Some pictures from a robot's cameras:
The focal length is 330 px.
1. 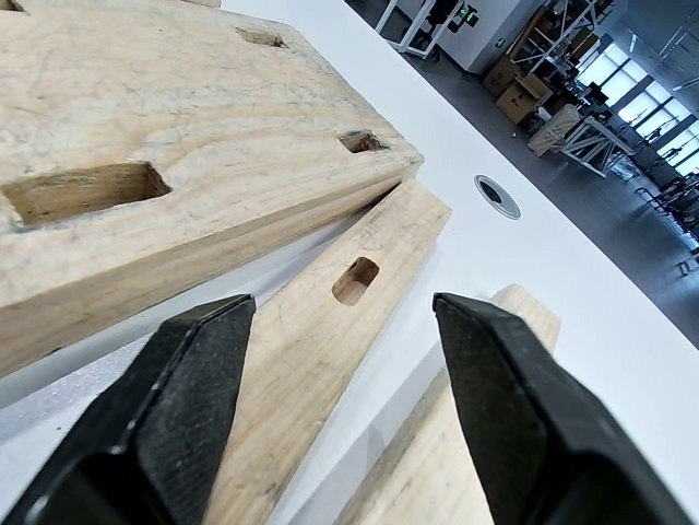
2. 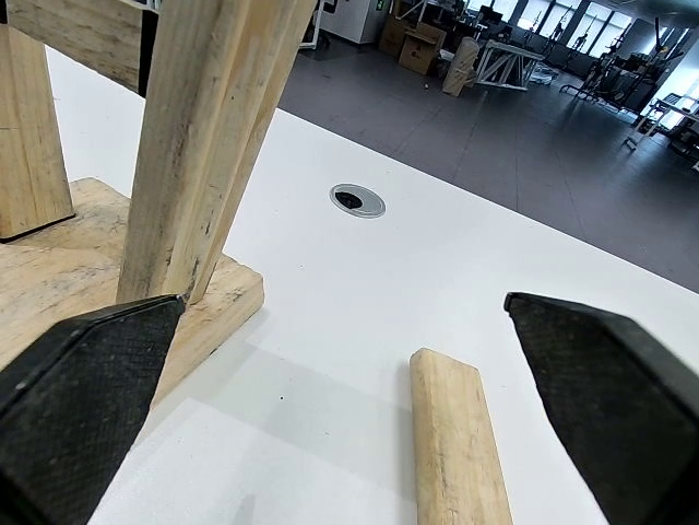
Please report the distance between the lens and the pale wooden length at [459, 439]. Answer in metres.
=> 0.155
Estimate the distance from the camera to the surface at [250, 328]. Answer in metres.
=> 0.194
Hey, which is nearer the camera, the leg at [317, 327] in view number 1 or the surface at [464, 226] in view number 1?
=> leg at [317, 327] in view number 1
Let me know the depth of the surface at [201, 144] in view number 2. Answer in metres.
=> 0.095
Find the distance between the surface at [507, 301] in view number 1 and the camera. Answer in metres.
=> 0.184
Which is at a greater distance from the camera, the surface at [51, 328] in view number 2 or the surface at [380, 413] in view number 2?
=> surface at [380, 413] in view number 2
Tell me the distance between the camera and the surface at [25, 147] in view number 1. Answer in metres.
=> 0.083
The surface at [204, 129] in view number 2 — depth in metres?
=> 0.092
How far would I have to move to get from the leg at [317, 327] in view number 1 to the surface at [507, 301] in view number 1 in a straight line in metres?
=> 0.122
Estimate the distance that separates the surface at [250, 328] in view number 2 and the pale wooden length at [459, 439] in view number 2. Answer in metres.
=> 0.124
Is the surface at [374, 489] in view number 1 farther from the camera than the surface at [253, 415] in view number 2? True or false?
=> false
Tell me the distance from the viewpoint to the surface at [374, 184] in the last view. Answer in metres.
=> 0.363
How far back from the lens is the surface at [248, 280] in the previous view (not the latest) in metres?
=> 0.129
